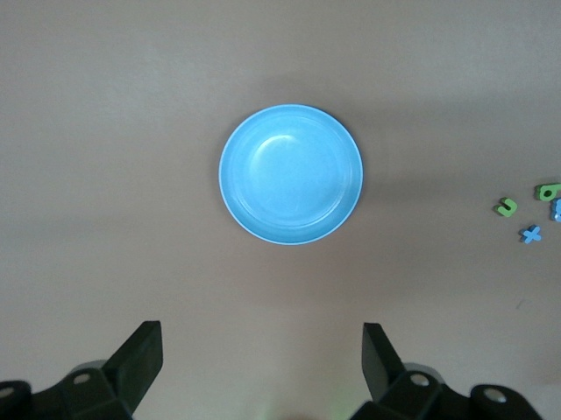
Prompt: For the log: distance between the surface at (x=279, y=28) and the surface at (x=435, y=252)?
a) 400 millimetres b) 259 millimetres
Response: a

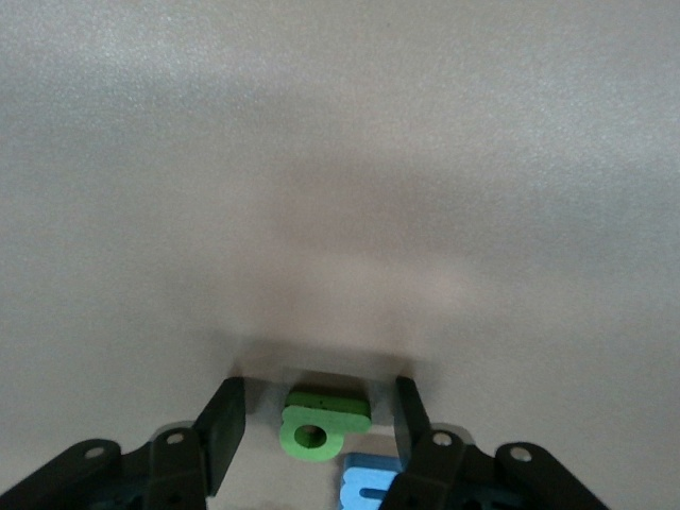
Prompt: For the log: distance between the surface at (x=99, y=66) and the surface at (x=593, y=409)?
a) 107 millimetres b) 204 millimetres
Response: b

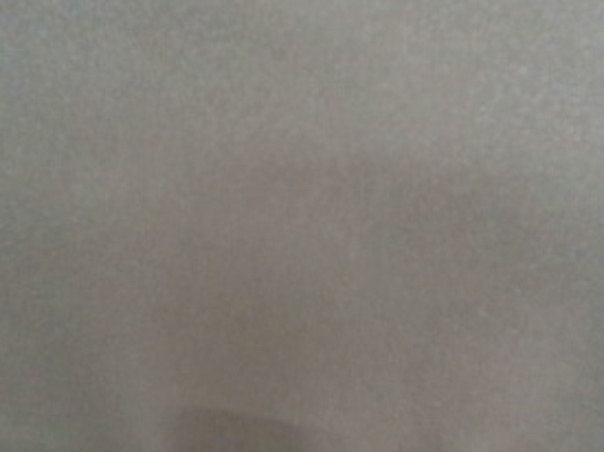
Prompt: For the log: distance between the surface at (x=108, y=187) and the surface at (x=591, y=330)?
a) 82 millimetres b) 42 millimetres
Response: a

